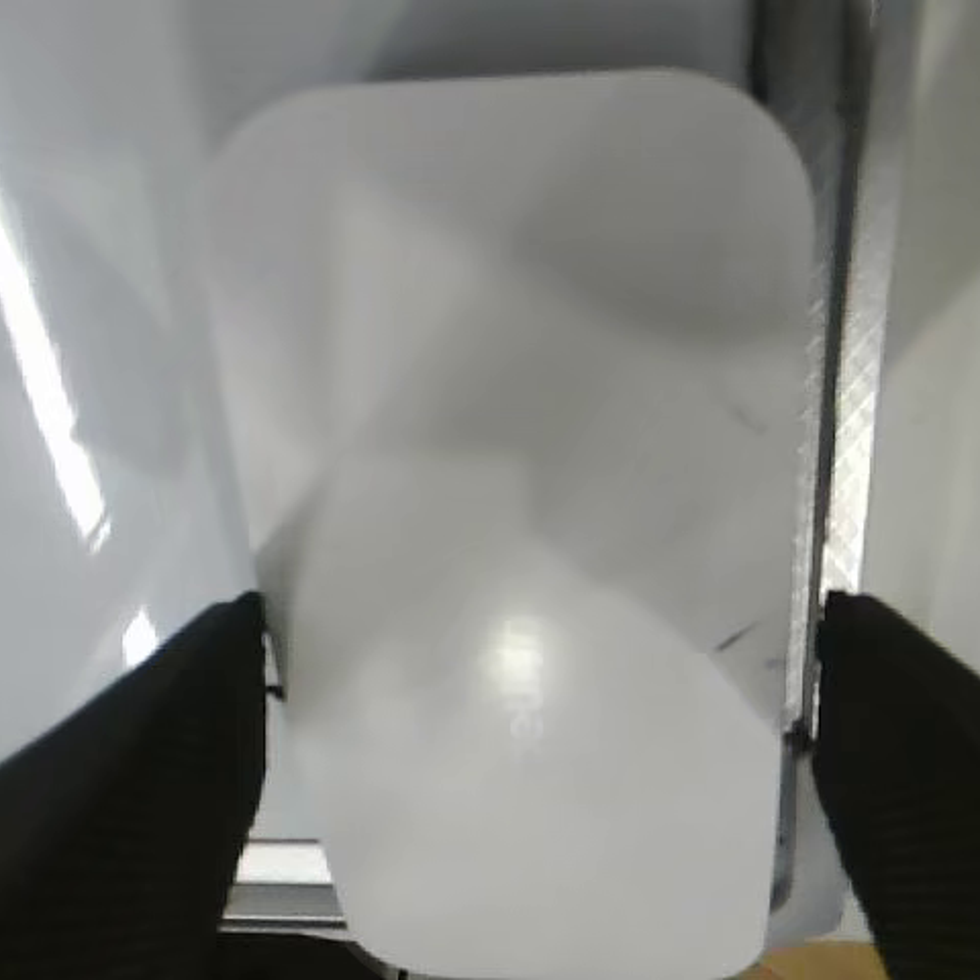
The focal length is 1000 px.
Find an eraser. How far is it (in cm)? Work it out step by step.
Position in the image: (521, 468)
Opposite edges: (256, 525), (799, 525)
Apparent span = 799 − 256 = 543 px
Real span ≈ 6.1 cm
Distance from the camera = focal length × real span / apparent span = 1000 × 6.1 / 543 = 11.2 cm
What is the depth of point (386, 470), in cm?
10.9
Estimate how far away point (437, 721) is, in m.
0.125
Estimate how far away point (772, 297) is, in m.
0.098
